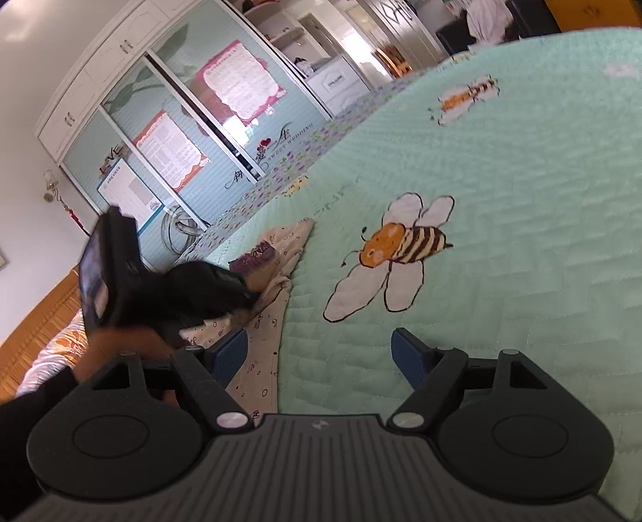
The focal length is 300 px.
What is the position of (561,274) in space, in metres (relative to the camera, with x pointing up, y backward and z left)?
(-0.005, -0.109, -0.114)

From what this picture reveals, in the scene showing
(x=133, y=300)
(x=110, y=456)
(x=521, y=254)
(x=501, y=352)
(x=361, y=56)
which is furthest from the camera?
(x=361, y=56)

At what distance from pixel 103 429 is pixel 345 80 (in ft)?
8.13

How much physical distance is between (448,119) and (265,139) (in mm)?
2080

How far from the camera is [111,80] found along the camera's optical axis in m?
1.71

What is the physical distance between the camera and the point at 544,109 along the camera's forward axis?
20.6 centimetres

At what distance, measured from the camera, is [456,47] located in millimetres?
1165

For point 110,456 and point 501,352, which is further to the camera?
point 501,352

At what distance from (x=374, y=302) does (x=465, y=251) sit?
6.8 cm

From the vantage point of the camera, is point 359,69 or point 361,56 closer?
point 359,69

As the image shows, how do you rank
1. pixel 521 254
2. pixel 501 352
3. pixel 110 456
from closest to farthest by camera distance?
pixel 110 456
pixel 501 352
pixel 521 254

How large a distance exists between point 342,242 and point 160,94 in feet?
8.16

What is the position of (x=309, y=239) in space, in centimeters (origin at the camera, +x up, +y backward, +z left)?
(2.9, -37.4, 1.6)

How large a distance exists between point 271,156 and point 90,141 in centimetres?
171.5

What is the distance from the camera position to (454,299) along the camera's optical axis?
0.15 meters

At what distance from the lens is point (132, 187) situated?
217.0 cm

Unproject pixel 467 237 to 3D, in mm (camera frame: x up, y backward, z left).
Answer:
(17, -178, -93)

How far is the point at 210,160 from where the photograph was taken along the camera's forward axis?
2214mm

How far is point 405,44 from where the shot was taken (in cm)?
228.1

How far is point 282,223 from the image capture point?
1.751ft

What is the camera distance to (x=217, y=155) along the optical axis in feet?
7.22

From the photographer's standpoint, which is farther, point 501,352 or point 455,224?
point 455,224

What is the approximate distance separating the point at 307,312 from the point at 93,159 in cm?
284.7
